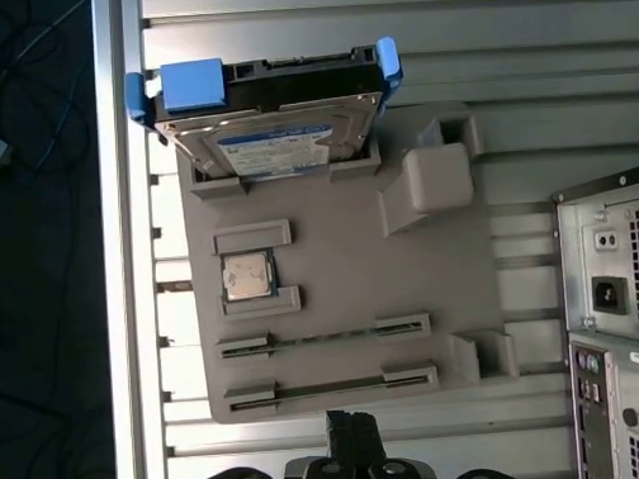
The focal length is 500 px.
The camera sees the disk @ (260,122) at a depth of 9 in.
Comparing the point at (469,175) with the grey fixture tray @ (344,313), the nearer to the camera is the point at (469,175).
Between the point at (93,113) and the processor chip @ (249,275), the greater distance from the camera belongs to the point at (93,113).
A string stretched from the processor chip @ (249,275) to the disk @ (260,122) would measure 6 in.
A string stretched from the point at (93,113) to the slatted table @ (481,9) would measure 41 in.
